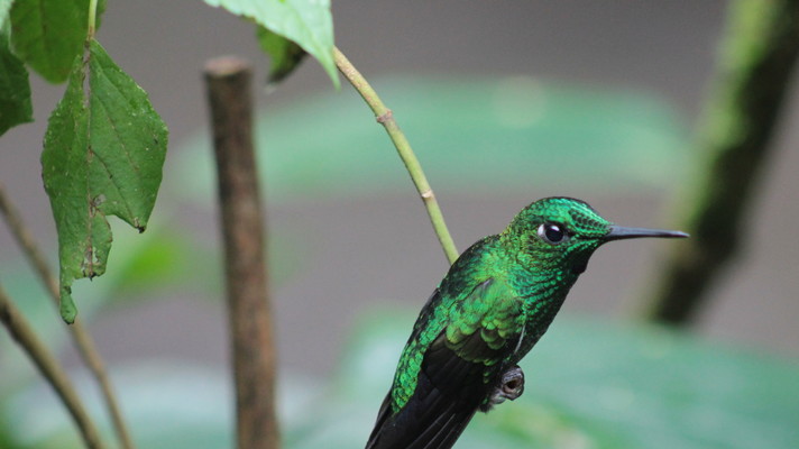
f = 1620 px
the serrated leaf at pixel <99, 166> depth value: 29 cm.
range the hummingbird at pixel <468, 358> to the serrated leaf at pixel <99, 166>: 8 cm.
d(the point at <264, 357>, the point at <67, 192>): 15 cm.
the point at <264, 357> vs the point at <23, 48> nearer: The point at <23, 48>.
